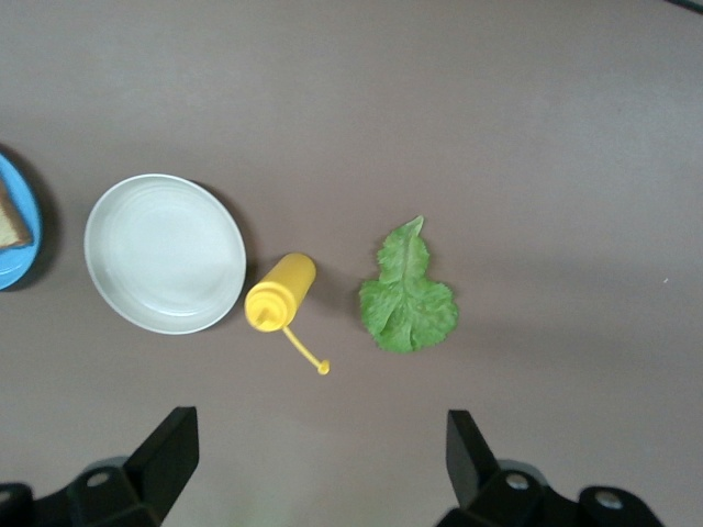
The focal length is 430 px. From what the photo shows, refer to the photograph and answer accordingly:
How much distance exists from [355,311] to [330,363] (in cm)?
8.2

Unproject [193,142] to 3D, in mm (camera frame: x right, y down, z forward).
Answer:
(-189, -145, 500)

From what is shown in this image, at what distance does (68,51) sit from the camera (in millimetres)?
483

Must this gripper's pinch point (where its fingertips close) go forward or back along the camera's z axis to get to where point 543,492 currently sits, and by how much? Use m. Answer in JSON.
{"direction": "back", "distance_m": 0.062}

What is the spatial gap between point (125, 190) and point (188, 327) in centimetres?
18.2

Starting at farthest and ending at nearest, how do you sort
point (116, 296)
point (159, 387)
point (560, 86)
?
1. point (159, 387)
2. point (116, 296)
3. point (560, 86)

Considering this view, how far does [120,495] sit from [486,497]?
87 mm

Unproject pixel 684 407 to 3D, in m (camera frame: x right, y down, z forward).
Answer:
(0.426, 0.184, 0.543)

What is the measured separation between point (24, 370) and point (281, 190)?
1.496ft

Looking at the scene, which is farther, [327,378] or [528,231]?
[327,378]

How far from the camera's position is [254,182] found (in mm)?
507

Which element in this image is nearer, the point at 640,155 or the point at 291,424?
the point at 640,155

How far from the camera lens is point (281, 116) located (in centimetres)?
48.5

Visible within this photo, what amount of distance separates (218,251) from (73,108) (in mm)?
238

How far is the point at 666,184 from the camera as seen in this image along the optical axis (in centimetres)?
47.7

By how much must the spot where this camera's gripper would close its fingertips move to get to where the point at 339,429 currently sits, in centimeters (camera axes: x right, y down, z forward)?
(-0.9, 16.7, 42.0)

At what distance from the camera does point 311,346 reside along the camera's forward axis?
1.822ft

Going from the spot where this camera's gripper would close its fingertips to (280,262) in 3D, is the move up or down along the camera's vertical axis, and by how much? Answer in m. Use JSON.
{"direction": "up", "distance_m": 0.062}

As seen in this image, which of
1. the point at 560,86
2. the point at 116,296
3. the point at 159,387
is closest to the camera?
the point at 560,86

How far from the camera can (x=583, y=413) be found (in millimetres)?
554

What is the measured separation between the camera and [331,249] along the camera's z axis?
1.708 feet

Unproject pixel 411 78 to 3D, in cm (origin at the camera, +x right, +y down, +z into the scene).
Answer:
(6.3, -20.6, 46.6)

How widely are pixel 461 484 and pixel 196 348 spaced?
0.506 meters

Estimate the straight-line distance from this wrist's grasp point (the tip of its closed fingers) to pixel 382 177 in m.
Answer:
0.372

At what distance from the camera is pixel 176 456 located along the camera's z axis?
13.2 cm

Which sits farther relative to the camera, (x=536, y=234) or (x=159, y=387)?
(x=159, y=387)

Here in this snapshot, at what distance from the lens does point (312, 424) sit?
58.5cm
